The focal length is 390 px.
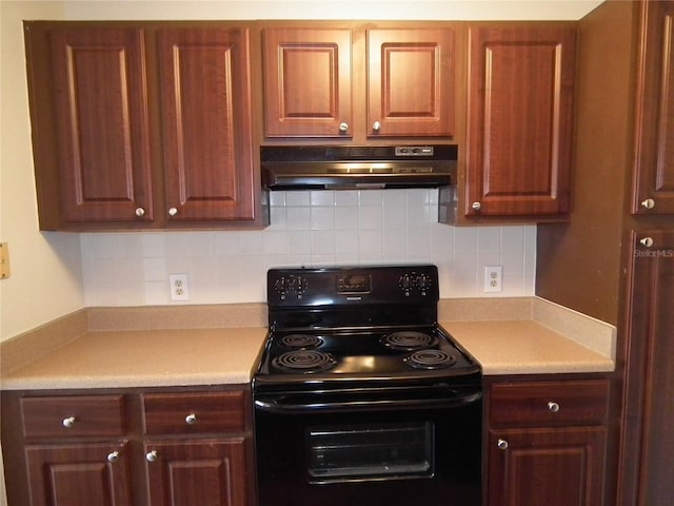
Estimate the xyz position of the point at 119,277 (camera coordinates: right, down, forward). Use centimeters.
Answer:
(-101, 11, 181)

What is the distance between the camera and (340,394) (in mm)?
1288

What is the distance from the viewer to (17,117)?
4.61 feet

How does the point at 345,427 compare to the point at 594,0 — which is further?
the point at 594,0

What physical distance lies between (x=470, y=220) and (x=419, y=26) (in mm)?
760

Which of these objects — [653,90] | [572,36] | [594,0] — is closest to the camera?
[653,90]

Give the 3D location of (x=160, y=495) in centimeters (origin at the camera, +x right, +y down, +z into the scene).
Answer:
(-59, 82, 132)

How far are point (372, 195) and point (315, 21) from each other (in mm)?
744

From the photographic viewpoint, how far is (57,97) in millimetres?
1460

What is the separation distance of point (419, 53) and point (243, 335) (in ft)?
4.41

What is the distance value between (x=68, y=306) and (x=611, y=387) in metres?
2.15

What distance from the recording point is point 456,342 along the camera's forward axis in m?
1.58

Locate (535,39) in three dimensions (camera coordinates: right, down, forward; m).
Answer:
(0.75, -0.81, 1.48)

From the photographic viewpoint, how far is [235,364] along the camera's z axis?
53.7 inches

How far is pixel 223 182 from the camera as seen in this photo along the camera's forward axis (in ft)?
4.96

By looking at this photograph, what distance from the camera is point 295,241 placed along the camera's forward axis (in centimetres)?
184

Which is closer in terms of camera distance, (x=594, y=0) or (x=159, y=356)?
(x=159, y=356)

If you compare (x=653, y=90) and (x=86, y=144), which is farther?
(x=86, y=144)

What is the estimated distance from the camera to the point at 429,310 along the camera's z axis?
71.6 inches

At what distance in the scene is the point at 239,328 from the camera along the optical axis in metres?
1.81

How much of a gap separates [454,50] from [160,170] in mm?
1212

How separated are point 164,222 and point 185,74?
568 millimetres

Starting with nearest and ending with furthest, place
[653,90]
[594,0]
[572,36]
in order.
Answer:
[653,90] → [572,36] → [594,0]
